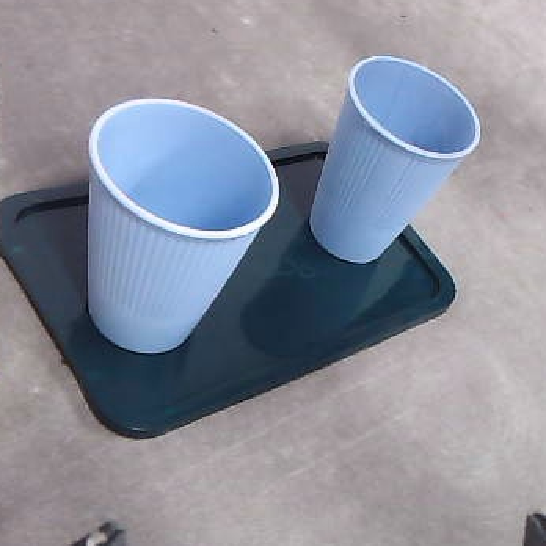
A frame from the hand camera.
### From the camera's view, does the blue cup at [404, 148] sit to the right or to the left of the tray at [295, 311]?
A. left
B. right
B

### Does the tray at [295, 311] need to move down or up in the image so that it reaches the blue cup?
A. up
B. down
A

